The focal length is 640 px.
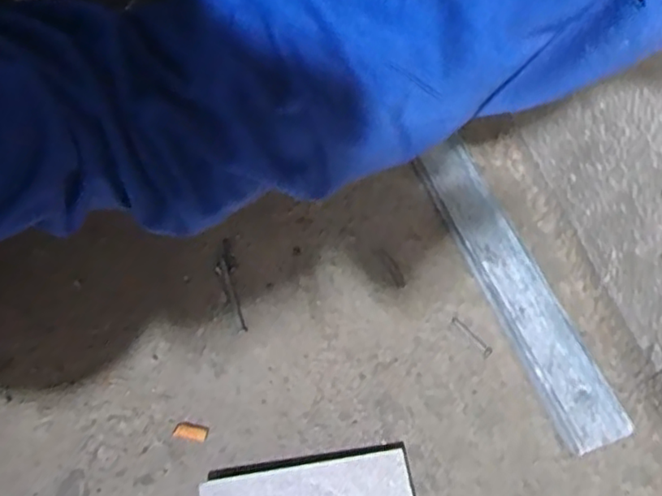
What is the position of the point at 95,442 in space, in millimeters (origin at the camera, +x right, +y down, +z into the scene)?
(-183, 152, 489)

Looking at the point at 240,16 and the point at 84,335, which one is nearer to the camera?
the point at 240,16

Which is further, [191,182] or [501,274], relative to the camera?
[501,274]

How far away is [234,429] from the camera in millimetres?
503

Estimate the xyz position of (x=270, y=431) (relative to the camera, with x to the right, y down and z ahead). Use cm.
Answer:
(-4.8, 14.5, 50.1)

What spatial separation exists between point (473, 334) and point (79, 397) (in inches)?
12.80

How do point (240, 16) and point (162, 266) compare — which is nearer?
point (240, 16)

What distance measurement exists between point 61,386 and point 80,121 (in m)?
0.339

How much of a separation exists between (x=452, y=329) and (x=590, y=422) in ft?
0.407

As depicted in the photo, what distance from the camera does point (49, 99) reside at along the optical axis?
0.222m

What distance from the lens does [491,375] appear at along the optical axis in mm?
518

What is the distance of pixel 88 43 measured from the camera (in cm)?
24.2

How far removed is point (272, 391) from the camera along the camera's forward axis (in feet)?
1.692

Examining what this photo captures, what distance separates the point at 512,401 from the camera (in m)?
0.507

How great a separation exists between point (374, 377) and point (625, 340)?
0.647ft

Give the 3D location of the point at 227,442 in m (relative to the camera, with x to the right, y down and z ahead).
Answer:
(-0.082, 0.153, 0.498)

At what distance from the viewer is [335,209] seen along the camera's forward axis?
0.592m

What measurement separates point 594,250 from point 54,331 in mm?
447

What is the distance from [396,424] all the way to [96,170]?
13.47 inches

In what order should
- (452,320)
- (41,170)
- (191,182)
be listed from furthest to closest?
(452,320)
(191,182)
(41,170)

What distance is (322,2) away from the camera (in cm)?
21.9

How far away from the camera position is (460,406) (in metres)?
0.509

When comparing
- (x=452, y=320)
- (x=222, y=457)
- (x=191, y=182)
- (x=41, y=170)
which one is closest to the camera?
(x=41, y=170)
